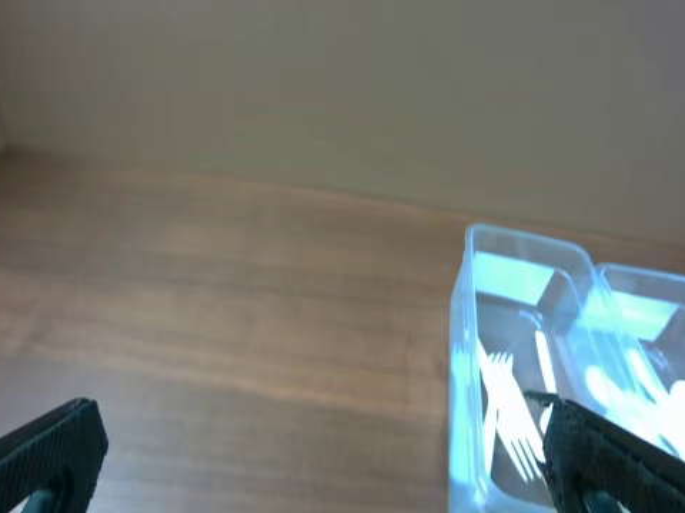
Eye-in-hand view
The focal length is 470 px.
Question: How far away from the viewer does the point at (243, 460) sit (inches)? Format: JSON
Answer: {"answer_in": 14.5}

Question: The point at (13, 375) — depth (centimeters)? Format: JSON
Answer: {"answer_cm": 39.8}

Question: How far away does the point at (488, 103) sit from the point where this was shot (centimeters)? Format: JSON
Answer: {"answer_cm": 61.9}

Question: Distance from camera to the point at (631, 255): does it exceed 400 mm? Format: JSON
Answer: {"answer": true}

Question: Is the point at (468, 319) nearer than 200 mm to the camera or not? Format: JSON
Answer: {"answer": false}

